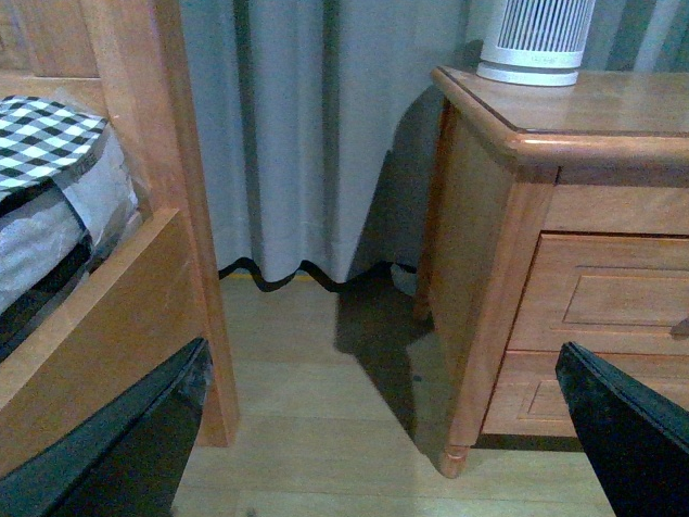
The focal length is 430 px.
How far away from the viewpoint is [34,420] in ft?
0.800

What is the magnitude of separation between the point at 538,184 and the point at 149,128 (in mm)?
349

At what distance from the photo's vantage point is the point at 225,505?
21.99 inches

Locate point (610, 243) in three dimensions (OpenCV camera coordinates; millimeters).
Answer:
(253, -14, 410)

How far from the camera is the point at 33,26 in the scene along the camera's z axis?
0.375 m

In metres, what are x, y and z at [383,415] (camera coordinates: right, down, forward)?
(0.063, 0.253, 0.695)

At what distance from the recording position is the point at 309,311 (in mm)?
923

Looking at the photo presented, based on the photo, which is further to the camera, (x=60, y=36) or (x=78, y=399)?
(x=60, y=36)

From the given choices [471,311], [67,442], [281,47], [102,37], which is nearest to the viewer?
[67,442]

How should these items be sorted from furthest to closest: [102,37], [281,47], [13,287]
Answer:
1. [281,47]
2. [102,37]
3. [13,287]

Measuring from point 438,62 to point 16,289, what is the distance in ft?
2.249

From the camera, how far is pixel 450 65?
740 millimetres

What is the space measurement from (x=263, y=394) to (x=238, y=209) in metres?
0.400

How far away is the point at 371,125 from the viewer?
2.575 feet

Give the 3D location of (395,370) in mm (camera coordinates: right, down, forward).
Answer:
(92, 204, 783)

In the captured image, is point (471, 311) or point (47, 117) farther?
point (471, 311)

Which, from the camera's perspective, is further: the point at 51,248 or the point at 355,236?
the point at 355,236

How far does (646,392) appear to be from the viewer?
8.0cm

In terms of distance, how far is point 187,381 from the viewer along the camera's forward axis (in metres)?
0.087

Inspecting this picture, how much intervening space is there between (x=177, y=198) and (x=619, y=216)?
41.5 cm

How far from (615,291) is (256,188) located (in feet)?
2.137

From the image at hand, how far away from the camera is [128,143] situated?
15.83 inches

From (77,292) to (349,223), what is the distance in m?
0.617
